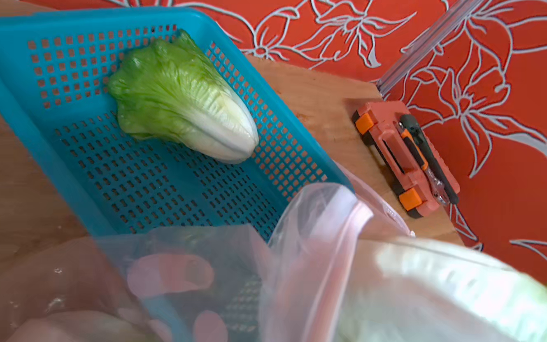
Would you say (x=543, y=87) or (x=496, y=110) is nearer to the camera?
(x=543, y=87)

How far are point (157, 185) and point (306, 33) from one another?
1.471 feet

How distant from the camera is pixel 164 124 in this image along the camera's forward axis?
1.135ft

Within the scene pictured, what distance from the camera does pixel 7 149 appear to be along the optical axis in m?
0.30

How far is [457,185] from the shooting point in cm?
64.6

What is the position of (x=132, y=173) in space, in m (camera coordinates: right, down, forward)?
(-0.169, 0.001, 0.351)

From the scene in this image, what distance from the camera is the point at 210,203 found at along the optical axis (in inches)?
15.04

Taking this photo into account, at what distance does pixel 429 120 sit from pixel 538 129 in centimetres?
24.5

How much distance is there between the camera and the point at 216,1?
477mm

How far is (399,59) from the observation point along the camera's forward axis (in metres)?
0.79

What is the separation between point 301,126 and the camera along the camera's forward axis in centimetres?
38.0

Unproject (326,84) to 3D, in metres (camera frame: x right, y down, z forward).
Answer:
(0.137, -0.205, 0.679)

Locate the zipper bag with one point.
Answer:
[306,254]

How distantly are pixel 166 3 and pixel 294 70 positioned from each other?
29.3 cm

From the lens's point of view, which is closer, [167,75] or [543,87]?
[167,75]

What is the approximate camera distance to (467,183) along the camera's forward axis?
699 mm

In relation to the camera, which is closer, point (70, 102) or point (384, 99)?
point (70, 102)

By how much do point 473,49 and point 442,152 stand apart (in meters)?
0.26
